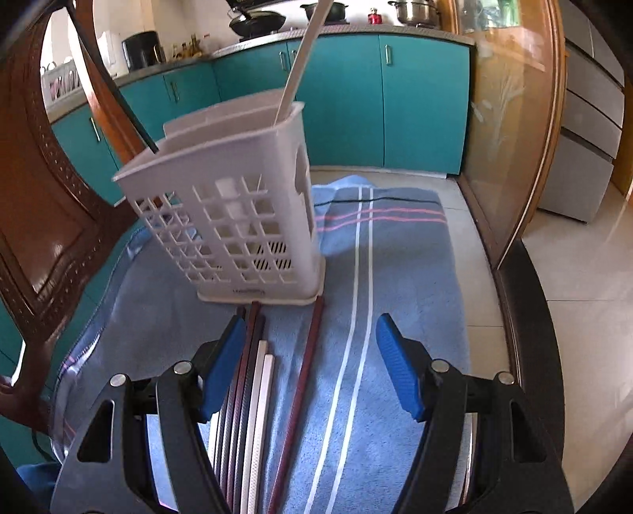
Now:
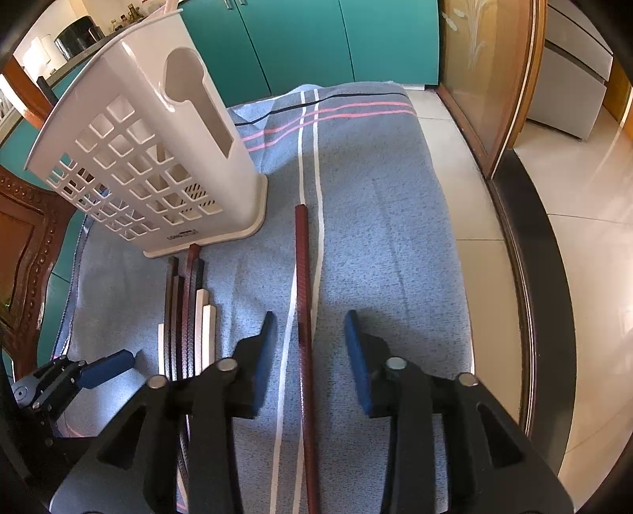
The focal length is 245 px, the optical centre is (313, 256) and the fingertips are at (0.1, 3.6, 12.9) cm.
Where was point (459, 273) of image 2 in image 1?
[468, 349]
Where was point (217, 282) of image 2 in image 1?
[279, 337]
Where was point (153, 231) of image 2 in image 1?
[222, 281]
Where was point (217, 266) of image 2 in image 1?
[278, 324]
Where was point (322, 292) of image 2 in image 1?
[367, 358]
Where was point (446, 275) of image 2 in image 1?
[458, 351]
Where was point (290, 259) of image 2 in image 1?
[345, 328]
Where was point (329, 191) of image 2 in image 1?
[377, 279]
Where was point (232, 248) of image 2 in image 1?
[294, 312]
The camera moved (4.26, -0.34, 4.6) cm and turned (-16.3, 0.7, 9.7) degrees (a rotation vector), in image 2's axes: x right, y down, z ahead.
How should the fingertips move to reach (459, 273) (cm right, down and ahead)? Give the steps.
In image 1: (468, 349)
Lens distortion: too large to triangulate
Depth by eye ≈ 11.4 cm
Right of the camera ≈ 7.8 cm
Down from the camera ≈ 0.9 cm
From the fingertips = (right, down, depth) - fingertips = (7.8, 0.9, 11.4) - (0.1, 3.6, 12.9) = (7.7, -2.7, -1.5) cm
Is that point where the fingertips would close? no
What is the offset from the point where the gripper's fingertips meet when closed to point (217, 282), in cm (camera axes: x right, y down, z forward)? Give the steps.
In image 1: (279, 337)
Lens distortion: small
Without the rotation = (279, 337) rotated by (16.3, -0.7, -9.7) degrees = (286, 269)
Parallax in x = 286 - 217 = 69 px
Pixels from centre = 286 - 313 = -27 px
Depth = (focal length × move right - pixels from centre × move ahead) / parallax = (245 × 4.26 - (-27) × 4.6) / 69 = (1043.7 - (-124.2)) / 69 = 1167.9 / 69 = 16.9 cm
Right of the camera ≈ -6.9 cm
Down from the camera ≈ 1.8 cm
From the fingertips = (right, down, depth) - fingertips = (-6.9, 1.8, 16.9) - (0.1, 3.6, 12.9) = (-7.0, -1.8, 4.0) cm
Is that point where the fingertips would close? no
